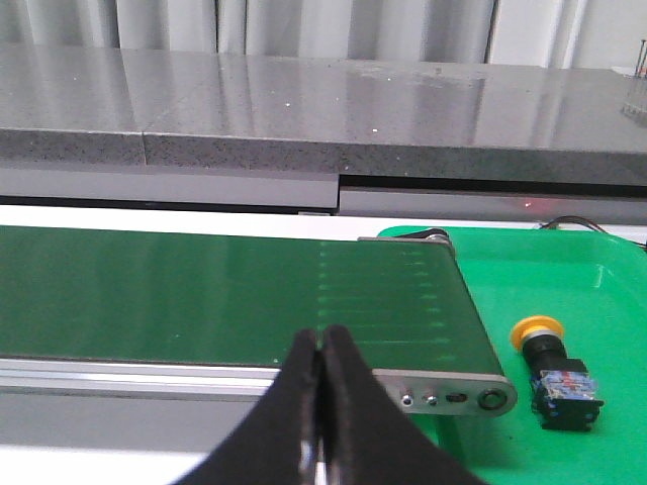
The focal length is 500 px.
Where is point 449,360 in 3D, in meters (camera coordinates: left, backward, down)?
(-0.074, -0.284, 0.074)

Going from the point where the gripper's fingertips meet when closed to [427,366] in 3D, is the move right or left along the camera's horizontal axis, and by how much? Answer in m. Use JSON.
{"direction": "right", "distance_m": 0.057}

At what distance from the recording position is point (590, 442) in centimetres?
32.1

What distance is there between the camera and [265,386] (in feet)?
0.911

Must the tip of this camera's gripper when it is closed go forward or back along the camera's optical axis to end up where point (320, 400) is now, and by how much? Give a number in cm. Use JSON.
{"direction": "back", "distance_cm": 2.8}

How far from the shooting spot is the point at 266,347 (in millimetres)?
290

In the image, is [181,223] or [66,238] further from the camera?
[181,223]

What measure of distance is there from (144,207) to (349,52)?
2.098 ft

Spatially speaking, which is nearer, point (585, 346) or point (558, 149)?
point (585, 346)

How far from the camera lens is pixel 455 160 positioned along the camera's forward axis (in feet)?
1.854

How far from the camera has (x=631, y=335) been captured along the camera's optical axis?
42.0 cm

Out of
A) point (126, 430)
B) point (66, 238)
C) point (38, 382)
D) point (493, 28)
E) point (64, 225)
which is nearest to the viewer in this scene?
point (38, 382)

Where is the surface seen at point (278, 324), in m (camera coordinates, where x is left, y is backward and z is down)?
(0.026, -0.308, 0.058)

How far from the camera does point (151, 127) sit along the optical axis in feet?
1.883

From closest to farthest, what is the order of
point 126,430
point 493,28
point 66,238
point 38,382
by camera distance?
1. point 38,382
2. point 126,430
3. point 66,238
4. point 493,28

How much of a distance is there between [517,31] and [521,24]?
0.050 ft

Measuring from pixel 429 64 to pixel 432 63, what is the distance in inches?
0.85

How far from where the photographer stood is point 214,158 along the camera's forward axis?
1.864ft

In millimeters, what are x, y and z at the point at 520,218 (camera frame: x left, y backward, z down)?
(-244, -610, -15)

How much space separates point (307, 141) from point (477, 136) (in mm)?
206

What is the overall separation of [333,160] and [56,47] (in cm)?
78.4

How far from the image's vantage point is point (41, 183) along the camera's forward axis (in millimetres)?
590

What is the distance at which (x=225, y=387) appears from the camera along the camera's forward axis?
10.96 inches

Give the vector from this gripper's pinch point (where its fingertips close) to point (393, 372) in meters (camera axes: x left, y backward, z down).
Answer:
(-0.037, -0.157, 0.046)

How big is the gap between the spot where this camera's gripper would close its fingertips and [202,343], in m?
0.191

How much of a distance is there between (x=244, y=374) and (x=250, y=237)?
14.8 cm

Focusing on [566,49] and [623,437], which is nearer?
[623,437]
